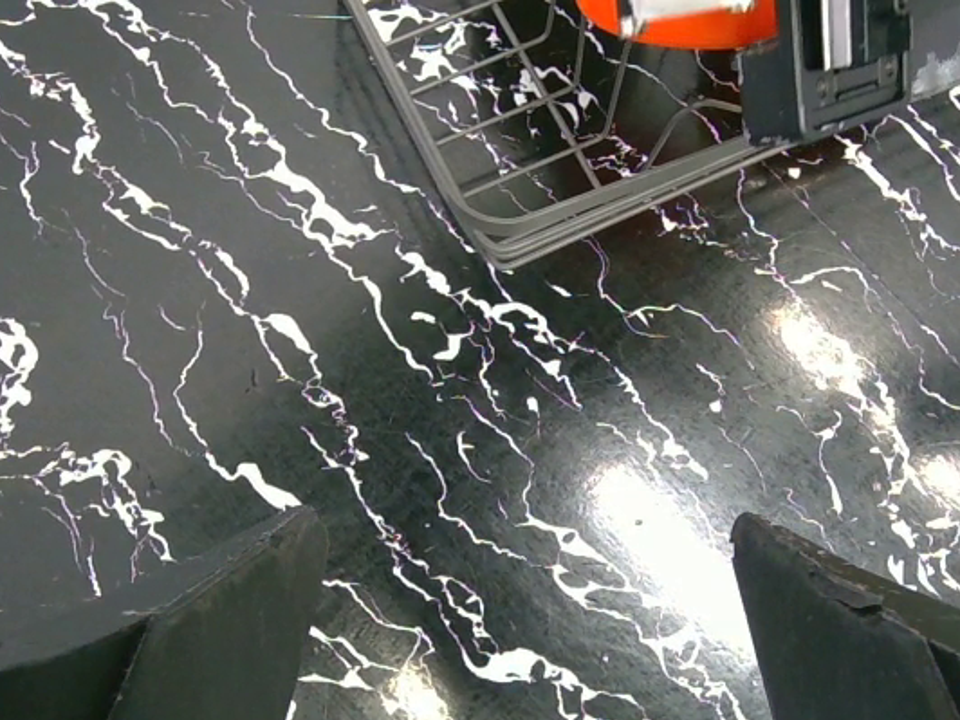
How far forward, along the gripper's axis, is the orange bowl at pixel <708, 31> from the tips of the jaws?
7.3 in
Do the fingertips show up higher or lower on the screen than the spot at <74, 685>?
higher
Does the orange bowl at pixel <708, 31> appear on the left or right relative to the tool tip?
right
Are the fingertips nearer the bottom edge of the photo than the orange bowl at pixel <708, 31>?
yes
